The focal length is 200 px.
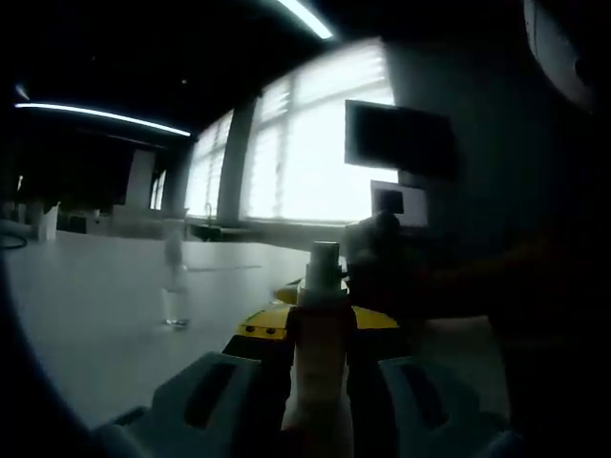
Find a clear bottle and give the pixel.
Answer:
(175,281)

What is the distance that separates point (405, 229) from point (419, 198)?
0.701ft

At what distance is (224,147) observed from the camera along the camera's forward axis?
2736 millimetres

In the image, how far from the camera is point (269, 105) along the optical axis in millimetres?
2186

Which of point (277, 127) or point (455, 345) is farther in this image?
point (277, 127)

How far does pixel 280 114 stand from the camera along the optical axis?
2038mm

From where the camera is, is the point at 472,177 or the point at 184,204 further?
the point at 184,204

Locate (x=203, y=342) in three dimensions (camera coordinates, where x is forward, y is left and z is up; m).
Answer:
(0.155, 0.109, -0.125)

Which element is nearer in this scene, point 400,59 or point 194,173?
point 400,59

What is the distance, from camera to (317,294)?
103 millimetres

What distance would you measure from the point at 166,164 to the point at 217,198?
3566mm

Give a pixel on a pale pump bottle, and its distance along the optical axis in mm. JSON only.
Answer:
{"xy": [320, 382], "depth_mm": 90}

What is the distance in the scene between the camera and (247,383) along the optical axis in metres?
0.049

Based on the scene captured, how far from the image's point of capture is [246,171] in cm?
225.0

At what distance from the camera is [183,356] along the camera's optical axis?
12.1cm

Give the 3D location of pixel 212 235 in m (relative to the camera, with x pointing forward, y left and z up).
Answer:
(1.787, 0.959, -0.159)

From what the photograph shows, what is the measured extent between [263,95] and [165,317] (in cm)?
281.0

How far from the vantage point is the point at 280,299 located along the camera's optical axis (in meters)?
0.279

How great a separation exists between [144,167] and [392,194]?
5525 millimetres
